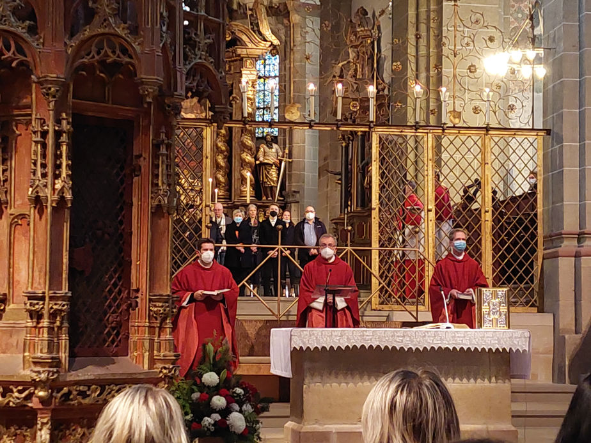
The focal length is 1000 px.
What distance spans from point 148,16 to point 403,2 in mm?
12619

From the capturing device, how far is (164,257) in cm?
655

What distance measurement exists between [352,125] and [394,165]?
8.26ft

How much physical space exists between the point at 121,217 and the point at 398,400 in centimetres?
422

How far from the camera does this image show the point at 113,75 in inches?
254

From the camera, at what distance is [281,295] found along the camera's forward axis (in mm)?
16766

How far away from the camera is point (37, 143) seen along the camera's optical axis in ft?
19.5

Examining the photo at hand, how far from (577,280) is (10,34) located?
381 inches

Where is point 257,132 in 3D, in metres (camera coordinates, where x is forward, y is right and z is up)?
(22.16, -0.84, 1.96)

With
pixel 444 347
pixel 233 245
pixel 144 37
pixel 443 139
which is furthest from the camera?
pixel 443 139

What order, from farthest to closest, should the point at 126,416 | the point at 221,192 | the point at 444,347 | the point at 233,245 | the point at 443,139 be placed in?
the point at 221,192 → the point at 443,139 → the point at 233,245 → the point at 444,347 → the point at 126,416

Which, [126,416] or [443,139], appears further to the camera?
[443,139]

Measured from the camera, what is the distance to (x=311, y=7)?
2280 centimetres

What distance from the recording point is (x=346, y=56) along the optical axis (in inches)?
846

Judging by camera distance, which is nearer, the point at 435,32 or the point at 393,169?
the point at 393,169

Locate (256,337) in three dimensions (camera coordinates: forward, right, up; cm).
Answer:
(1293, -50, -149)

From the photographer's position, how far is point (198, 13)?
6.91 m

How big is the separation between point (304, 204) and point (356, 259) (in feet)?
16.2

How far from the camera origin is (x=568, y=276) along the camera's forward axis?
13.7 m

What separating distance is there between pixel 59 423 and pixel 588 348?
361 inches

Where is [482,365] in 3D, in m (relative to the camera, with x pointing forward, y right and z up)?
(9.90, 1.84, -1.42)

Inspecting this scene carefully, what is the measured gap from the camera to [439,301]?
39.8 feet
